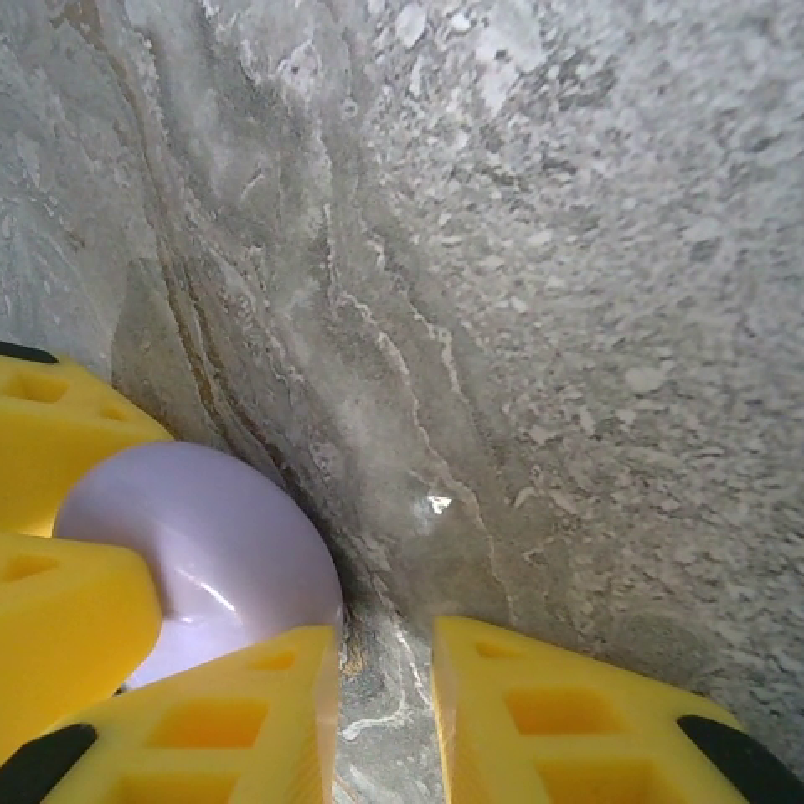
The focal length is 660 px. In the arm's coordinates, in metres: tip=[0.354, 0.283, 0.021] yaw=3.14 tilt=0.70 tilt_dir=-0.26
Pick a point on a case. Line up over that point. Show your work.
Case: at (200, 561)
Going straight down, the gripper lands at: (408, 630)
Error right in the picture ≈ -0.017 m
Error up in the picture ≈ 0.016 m
Picture right, in the arm's axes = (cos(yaw), sin(yaw)) = (cos(3.14), sin(3.14)) = (-1.000, 0.002)
Picture up, in the arm's axes = (-sin(yaw), cos(yaw)) = (-0.002, -1.000)
Move = error right × picture right + error up × picture up = -0.017 × (-1.000, 0.002) + 0.016 × (-0.002, -1.000) = (0.017, -0.016) m
New position = tip + move = (0.354, 0.283) + (0.017, -0.016) = (0.371, 0.267) m
Length of the move = √(0.017² + (-0.016)²) = 0.023 m
Lined up before moving (within 0.02 m)? 0.023 ≥ 0.02, so no
